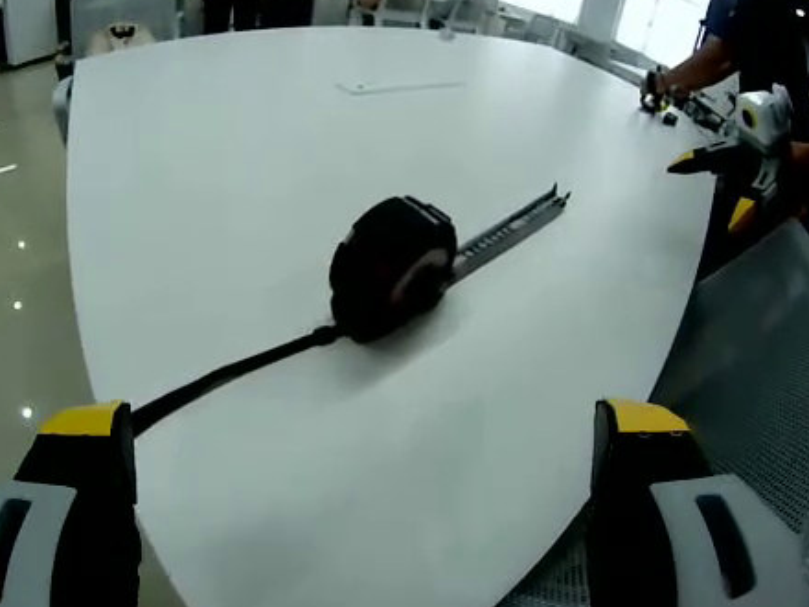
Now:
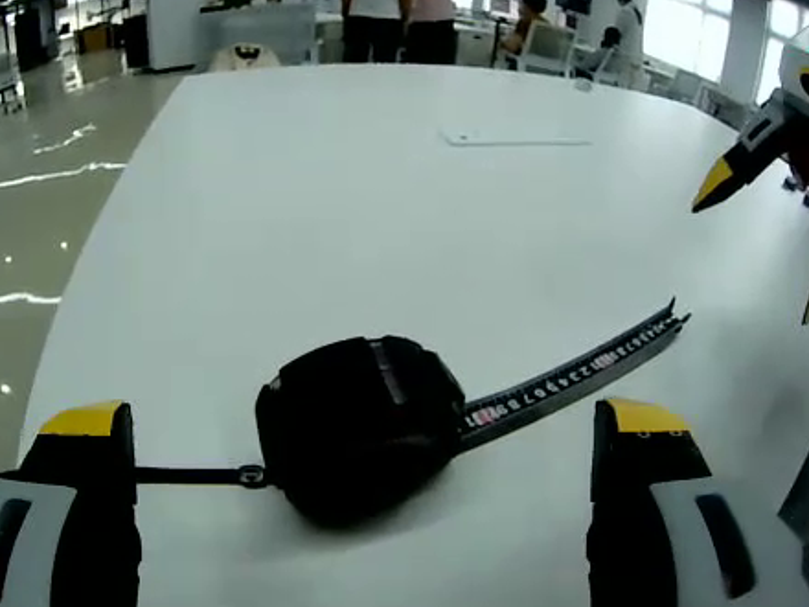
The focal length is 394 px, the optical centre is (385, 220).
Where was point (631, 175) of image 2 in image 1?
[503, 107]
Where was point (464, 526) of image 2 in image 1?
[473, 331]
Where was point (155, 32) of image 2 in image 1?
[12, 25]
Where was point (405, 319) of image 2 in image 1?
hidden
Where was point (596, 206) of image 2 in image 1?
[481, 131]
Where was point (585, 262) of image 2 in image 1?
[483, 168]
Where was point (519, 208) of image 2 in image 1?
[423, 137]
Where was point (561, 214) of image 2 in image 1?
[456, 138]
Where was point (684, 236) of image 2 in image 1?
[555, 148]
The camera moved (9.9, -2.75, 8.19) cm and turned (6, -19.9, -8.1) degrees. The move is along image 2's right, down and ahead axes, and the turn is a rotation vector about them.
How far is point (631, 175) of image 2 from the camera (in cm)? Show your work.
In image 1: (503, 107)
Lens distortion: too large to triangulate
Estimated depth ≈ 53.7 cm
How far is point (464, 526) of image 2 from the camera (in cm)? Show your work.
In image 1: (473, 331)
Lens distortion: too large to triangulate
Estimated depth ≈ 14.6 cm
